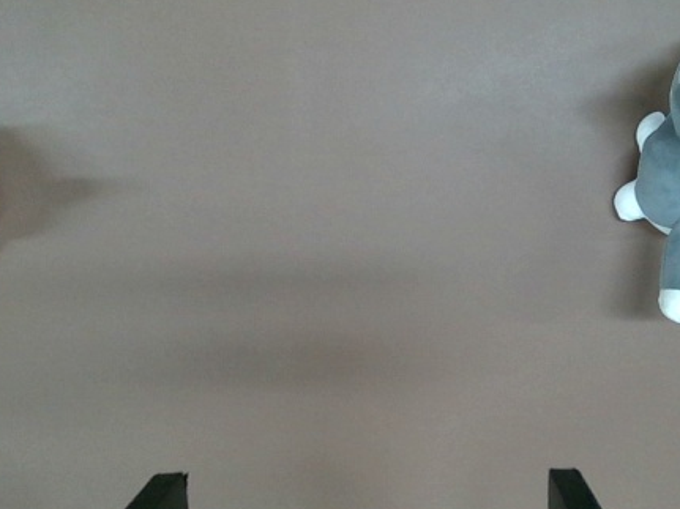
Tell me the distance from the camera to pixel (546, 435). Report lengths in cm. about 65.6cm
Taking pixel (625, 237) as the closer one, how much farther is pixel (26, 487), in cm? about 14.4cm
What distance is pixel (658, 200) from the camera at, in cm? about 54.1cm
If you stretched a string from pixel (625, 237) straight to pixel (658, 200), how long would it be, in cm? about 7.6cm
Pixel (493, 308) is how far from pixel (26, 487), in cm? about 58.3cm
Determine the distance from pixel (546, 435) to pixel (54, 353). Report lengths in cm. about 55.9cm
Could you check if pixel (493, 308) is closer to the camera than 97cm? Return a boolean. true
Camera distance of pixel (269, 177), in cm? about 65.5cm
